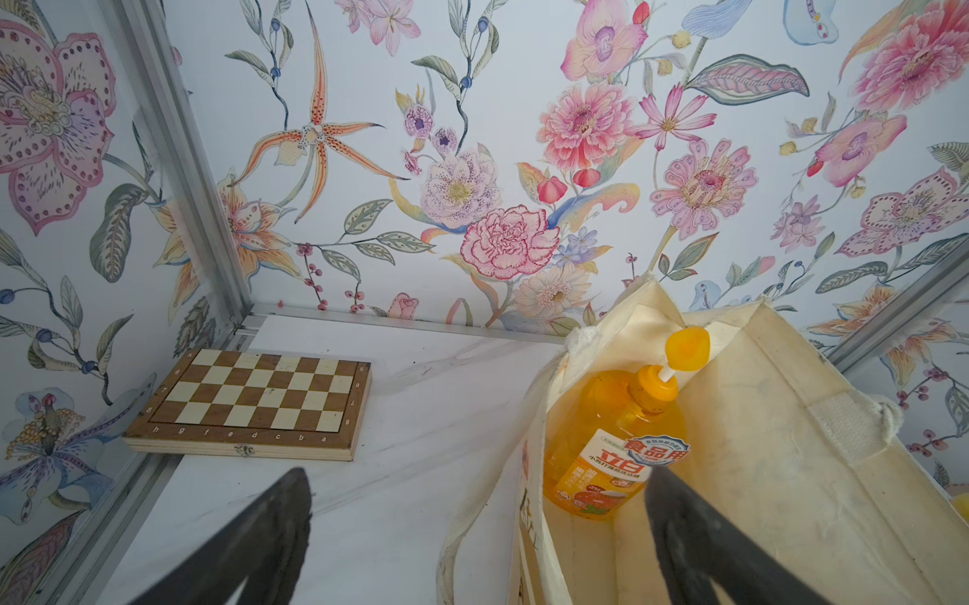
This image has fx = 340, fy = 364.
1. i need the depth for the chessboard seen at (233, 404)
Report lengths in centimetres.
41.1 cm
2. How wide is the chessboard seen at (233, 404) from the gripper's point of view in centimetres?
12.9 cm
